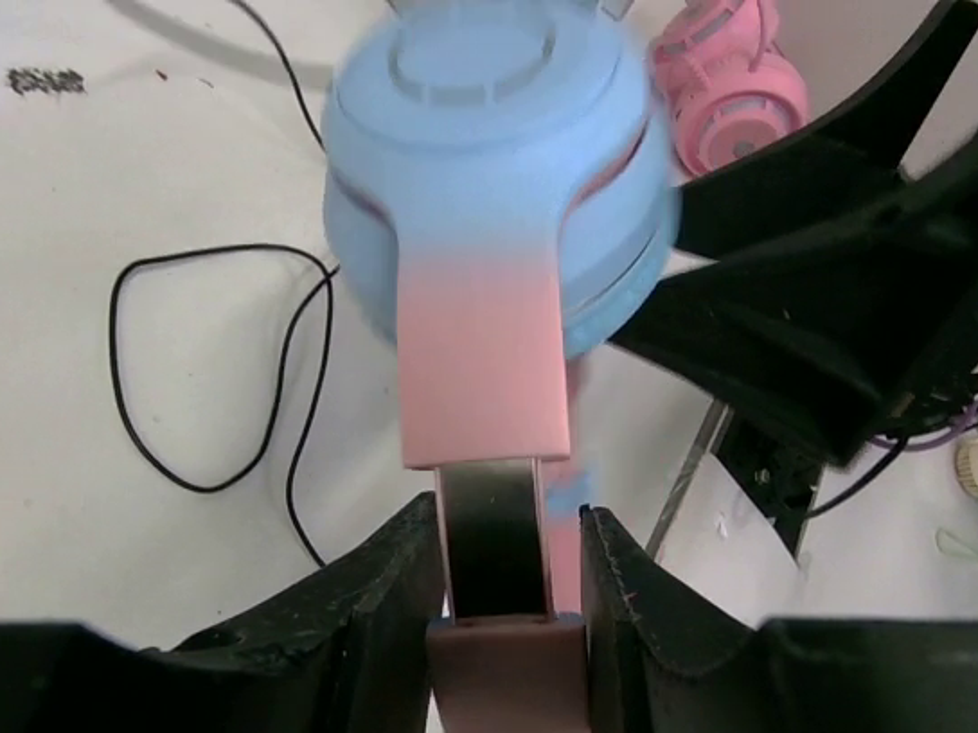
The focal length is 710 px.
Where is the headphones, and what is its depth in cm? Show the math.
Position in the image: (734, 94)
Edge pixels: (668, 98), (783, 56)
Apparent size = √((783 − 668)² + (98 − 56)²) = 122 px
Real size ≈ 8.8 cm
Depth = focal length × real size ÷ apparent size = 710 × 8.8 ÷ 122 = 51.2 cm
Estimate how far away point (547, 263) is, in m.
0.13
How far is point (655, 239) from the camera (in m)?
0.15
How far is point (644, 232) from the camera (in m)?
0.15
